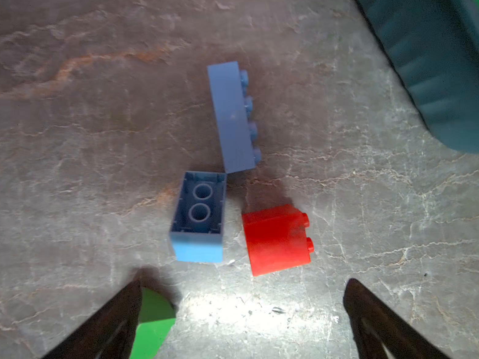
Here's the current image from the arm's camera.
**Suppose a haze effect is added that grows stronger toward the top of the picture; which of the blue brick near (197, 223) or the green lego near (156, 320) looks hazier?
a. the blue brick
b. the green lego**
a

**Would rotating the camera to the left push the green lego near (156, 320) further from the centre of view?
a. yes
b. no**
b

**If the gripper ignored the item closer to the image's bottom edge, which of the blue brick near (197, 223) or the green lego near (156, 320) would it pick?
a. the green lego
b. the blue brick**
b

